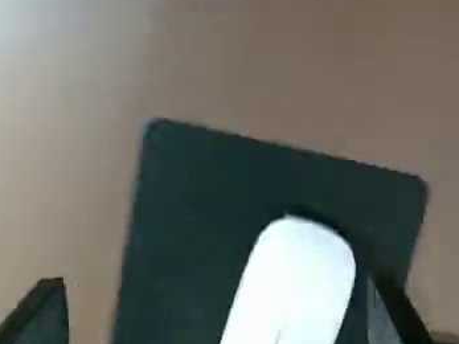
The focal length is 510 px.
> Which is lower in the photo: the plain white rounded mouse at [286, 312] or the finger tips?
the plain white rounded mouse at [286, 312]
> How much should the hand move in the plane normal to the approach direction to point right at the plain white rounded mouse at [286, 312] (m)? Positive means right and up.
[+0.027, -0.068]
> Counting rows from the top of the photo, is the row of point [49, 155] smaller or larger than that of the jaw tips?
smaller
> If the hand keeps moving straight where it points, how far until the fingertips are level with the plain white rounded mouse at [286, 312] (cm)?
10.1
